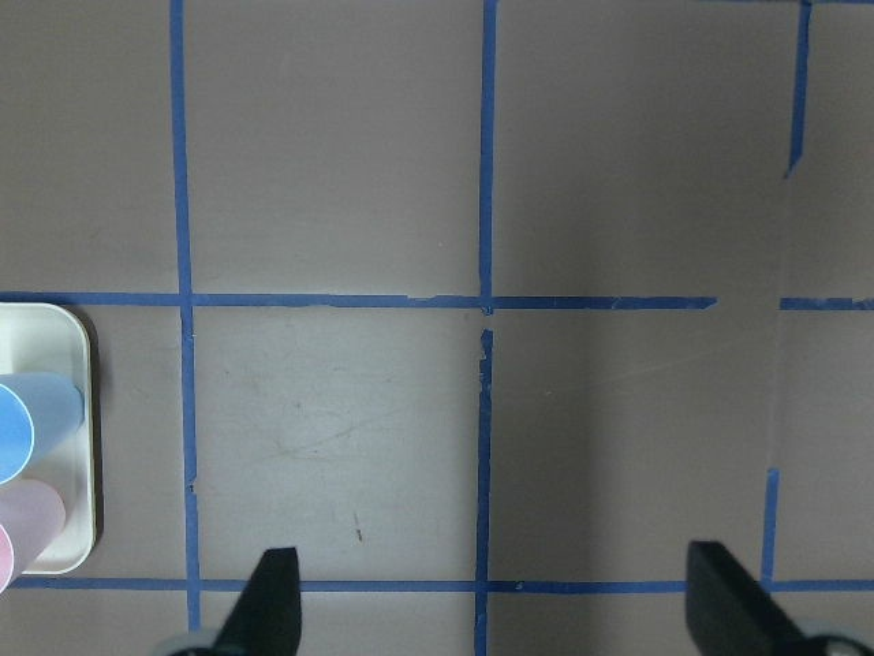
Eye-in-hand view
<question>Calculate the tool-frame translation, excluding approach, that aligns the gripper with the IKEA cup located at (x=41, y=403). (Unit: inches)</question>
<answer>left 11.8 inches, then down 1.1 inches</answer>
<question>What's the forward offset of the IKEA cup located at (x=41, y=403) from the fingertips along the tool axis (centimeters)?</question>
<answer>28.8 centimeters</answer>
